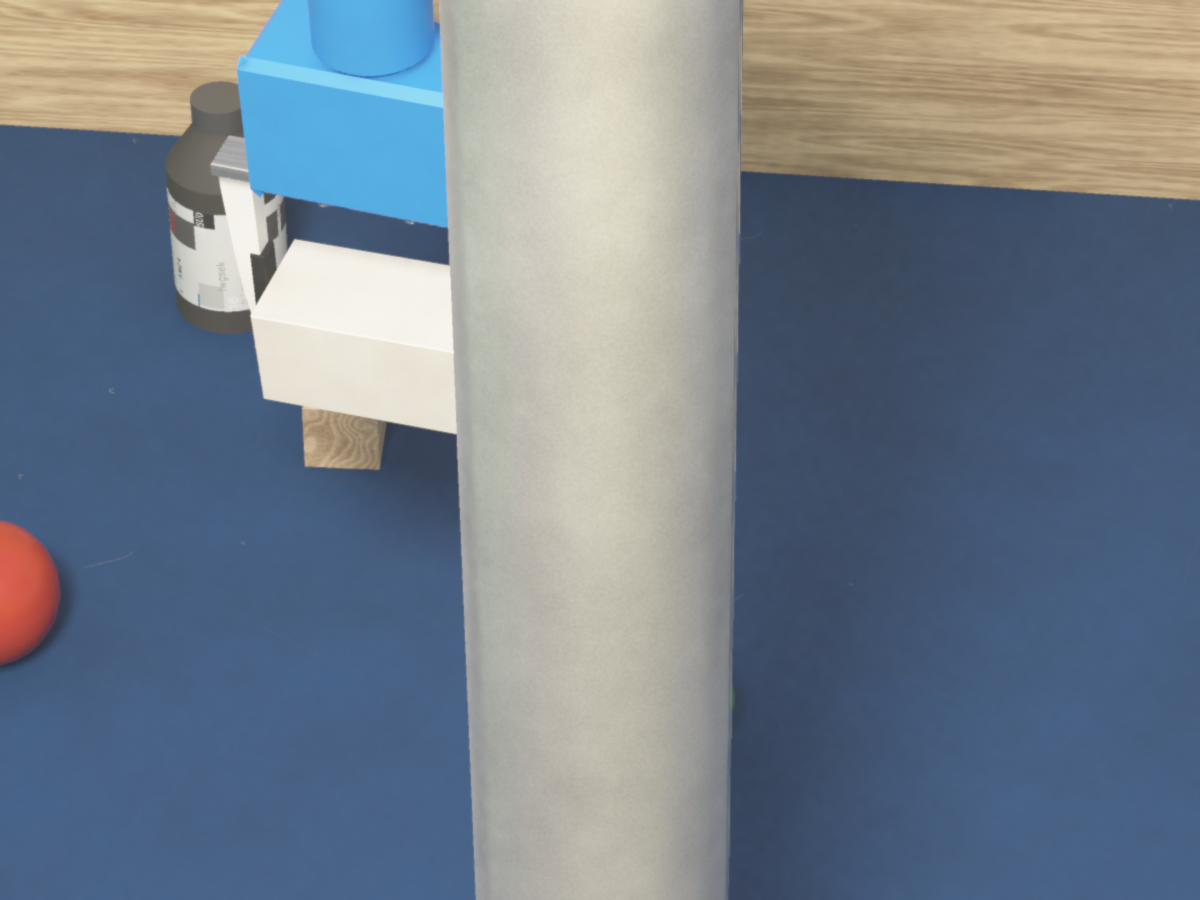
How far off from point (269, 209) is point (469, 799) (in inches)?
14.56

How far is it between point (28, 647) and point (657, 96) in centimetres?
73.7

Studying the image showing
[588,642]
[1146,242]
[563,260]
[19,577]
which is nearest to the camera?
[563,260]

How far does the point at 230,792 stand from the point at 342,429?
0.226 meters

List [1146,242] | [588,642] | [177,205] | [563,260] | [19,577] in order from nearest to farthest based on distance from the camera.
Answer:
[563,260], [588,642], [19,577], [177,205], [1146,242]

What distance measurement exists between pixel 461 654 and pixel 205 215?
0.946 feet

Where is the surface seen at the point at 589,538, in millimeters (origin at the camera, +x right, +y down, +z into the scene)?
(-3, 23, 754)

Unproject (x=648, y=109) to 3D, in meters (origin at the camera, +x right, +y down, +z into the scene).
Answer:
(0.011, -0.080, 0.693)

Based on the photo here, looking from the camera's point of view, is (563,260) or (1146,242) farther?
(1146,242)

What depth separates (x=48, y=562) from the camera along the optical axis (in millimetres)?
1359

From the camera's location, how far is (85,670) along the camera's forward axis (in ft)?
4.504

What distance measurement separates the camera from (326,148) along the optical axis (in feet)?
3.508

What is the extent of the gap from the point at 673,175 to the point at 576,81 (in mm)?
36

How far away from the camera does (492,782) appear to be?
2.671 feet

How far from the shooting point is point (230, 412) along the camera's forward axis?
151.8 cm

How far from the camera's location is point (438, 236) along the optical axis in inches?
64.53

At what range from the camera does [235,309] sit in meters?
1.558

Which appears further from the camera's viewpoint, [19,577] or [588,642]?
[19,577]

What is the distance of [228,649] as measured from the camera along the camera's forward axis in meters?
1.386

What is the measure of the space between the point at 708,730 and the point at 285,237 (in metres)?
0.804

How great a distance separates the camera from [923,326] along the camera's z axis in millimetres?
1588

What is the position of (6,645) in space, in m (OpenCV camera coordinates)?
(-0.269, 0.089, 1.343)
